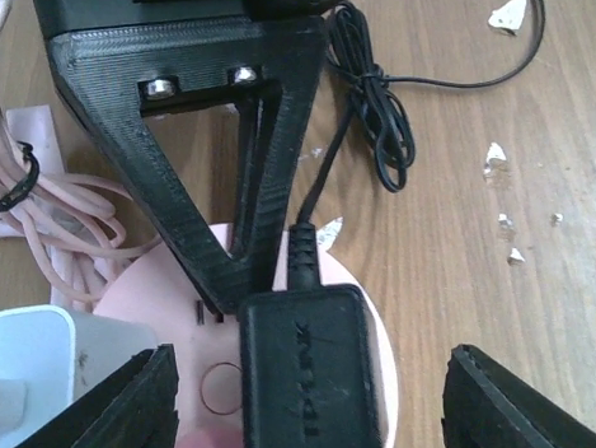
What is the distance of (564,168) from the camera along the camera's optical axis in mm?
174

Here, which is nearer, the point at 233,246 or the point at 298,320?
the point at 298,320

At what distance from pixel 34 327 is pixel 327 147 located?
119 mm

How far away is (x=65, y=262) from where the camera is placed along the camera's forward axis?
7.54 inches

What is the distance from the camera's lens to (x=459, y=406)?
8.1 cm

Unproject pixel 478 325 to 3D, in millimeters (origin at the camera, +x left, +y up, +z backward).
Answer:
(-60, -33, -165)

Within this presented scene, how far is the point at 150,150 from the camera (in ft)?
0.381

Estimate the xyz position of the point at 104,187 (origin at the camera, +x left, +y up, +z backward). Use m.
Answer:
(0.076, 0.014, -0.197)

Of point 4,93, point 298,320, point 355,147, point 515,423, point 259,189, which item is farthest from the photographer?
point 4,93

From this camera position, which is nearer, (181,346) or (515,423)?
(515,423)

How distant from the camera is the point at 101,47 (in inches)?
4.10

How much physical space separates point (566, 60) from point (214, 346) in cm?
16.4

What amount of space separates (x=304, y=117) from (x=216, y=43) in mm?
30

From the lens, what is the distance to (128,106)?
11.0 centimetres

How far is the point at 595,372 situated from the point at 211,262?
12.3cm

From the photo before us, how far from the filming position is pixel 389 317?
171 mm

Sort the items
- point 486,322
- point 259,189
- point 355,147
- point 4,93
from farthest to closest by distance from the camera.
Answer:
point 4,93, point 355,147, point 486,322, point 259,189

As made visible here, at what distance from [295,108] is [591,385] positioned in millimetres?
124

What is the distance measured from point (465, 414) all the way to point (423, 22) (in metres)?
0.169

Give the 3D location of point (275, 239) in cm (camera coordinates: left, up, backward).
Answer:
(0.6, -0.4, -14.0)

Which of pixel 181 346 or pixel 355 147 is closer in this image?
pixel 181 346

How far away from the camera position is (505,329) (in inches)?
6.43

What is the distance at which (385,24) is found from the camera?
204 mm
